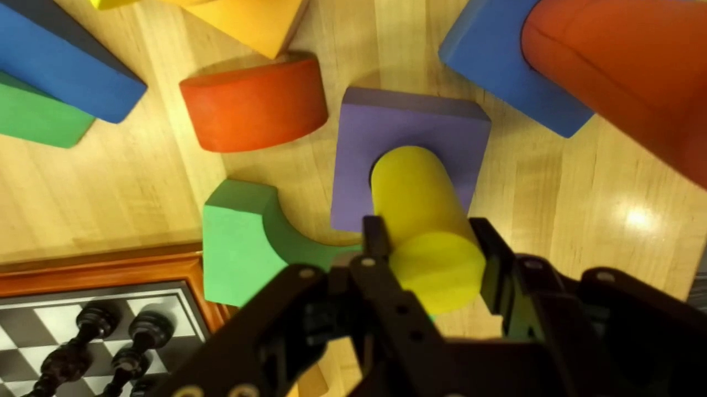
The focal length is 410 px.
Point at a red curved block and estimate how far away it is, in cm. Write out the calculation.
Location: (256, 106)
Opposite edges: (191, 119), (324, 97)
Apparent span = sqrt((324 - 191)^2 + (119 - 97)^2) = 135 px
Real span: about 7.3 cm
Depth = focal length * real span / apparent span = 410 * 7.3 / 135 = 22.2 cm
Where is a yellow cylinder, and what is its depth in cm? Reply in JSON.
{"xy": [438, 261], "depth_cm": 14.3}
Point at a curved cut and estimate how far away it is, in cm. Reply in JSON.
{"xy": [254, 243], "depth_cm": 24.6}
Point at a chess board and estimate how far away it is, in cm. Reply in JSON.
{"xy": [37, 316], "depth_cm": 31.8}
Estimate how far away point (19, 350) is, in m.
0.34
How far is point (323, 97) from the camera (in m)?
0.24
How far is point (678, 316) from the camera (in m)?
0.10
